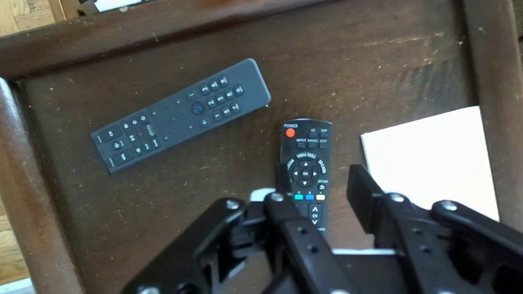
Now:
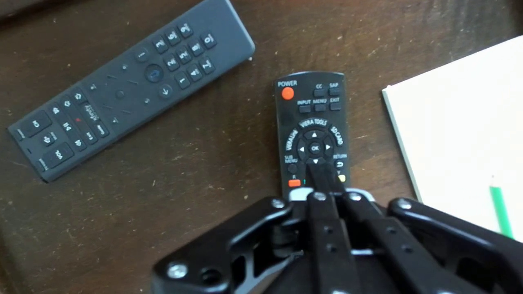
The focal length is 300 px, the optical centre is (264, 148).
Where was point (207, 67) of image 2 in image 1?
[236, 108]
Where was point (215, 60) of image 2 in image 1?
[242, 104]
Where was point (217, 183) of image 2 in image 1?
[231, 189]
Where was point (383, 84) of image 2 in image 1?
[362, 131]
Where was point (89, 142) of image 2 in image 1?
[146, 151]
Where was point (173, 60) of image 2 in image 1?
[212, 101]
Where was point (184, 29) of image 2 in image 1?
[223, 81]
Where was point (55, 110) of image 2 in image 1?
[126, 125]
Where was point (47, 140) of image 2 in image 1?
[117, 146]
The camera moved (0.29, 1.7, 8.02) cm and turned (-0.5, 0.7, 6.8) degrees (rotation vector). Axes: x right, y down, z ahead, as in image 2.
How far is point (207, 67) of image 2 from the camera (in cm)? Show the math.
Match in image 1: (236, 108)
Lens distortion: small
With the camera's turn undone = (236, 108) rotated by (0.5, -0.7, -6.8) degrees = (228, 109)
Shift in y = 109 − 67 = 42 px
Pixels from centre = 109 − 148 = -39 px
Depth = (focal length × move down − pixels from centre × move ahead) ÷ shift = (300 × 1.7 − (-39) × 8.02) ÷ 42 = (510 − (-312.78)) ÷ 42 = 822.78 ÷ 42 = 19.6 cm
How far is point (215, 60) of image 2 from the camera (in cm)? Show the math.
Match in image 1: (242, 104)
Lens distortion: small
With the camera's turn undone = (242, 104) rotated by (0.5, -0.7, -6.8) degrees = (233, 104)
Shift in y = 104 − 60 = 44 px
Pixels from centre = 104 − 148 = -44 px
Depth = (focal length × move down − pixels from centre × move ahead) ÷ shift = (300 × 1.7 − (-44) × 8.02) ÷ 44 = (510 − (-352.88)) ÷ 44 = 862.88 ÷ 44 = 19.6 cm
